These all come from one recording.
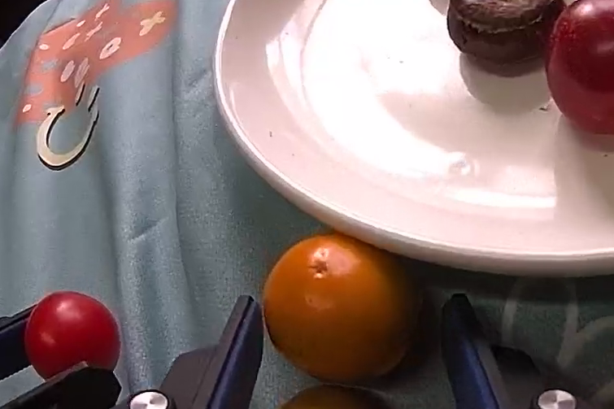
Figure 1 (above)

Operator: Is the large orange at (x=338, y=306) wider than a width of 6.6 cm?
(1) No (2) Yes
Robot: (1) No
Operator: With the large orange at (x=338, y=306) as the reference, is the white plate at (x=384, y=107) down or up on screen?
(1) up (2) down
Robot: (1) up
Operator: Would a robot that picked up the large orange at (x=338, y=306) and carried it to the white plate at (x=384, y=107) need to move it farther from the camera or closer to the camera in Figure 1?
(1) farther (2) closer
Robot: (1) farther
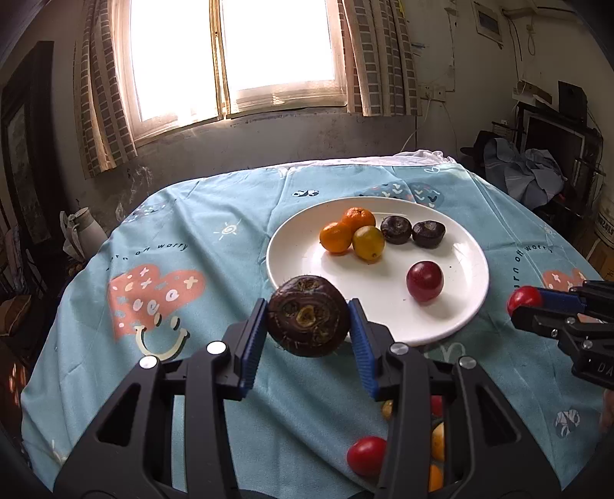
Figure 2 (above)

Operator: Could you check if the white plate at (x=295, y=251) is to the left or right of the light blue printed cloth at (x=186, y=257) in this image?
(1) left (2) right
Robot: (2) right
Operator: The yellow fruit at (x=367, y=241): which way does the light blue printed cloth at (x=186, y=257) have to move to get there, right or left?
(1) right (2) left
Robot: (1) right
